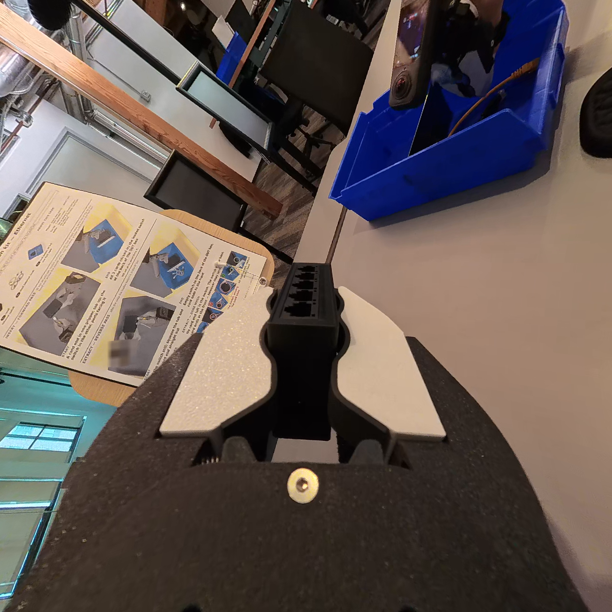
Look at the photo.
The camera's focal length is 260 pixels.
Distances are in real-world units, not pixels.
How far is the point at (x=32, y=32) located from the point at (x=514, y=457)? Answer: About 3.65 m
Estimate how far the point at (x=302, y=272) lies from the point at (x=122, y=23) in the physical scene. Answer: About 6.54 m
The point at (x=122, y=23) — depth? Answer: About 4.02 m
